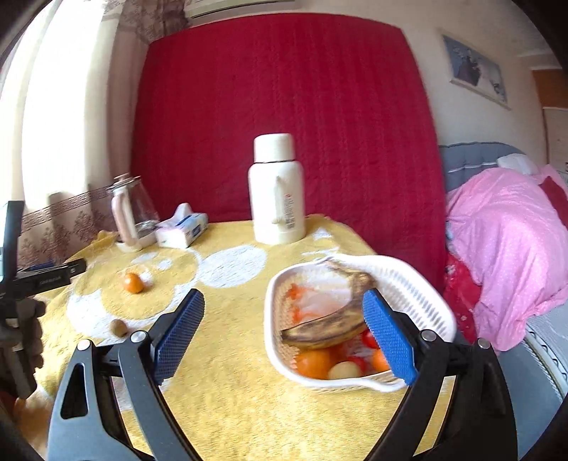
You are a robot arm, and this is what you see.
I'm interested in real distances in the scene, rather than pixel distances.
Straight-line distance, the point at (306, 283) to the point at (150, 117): fifty-one inches.
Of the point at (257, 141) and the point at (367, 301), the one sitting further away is the point at (257, 141).
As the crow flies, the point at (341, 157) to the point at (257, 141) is twenty-five inches.
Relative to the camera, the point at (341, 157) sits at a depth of thirty-eight inches.
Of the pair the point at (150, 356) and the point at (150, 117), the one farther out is the point at (150, 117).
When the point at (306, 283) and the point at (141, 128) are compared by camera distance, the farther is the point at (141, 128).
